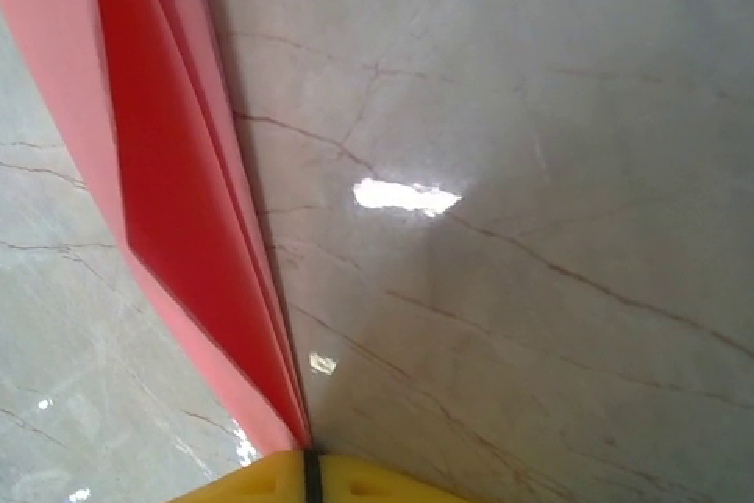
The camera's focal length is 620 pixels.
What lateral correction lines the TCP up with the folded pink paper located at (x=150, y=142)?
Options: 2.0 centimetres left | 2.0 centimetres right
2.0 centimetres left
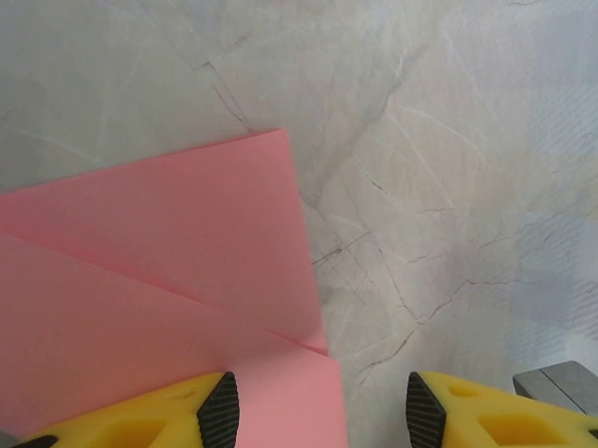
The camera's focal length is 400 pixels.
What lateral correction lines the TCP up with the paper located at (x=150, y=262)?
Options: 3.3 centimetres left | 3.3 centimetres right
3.3 centimetres left
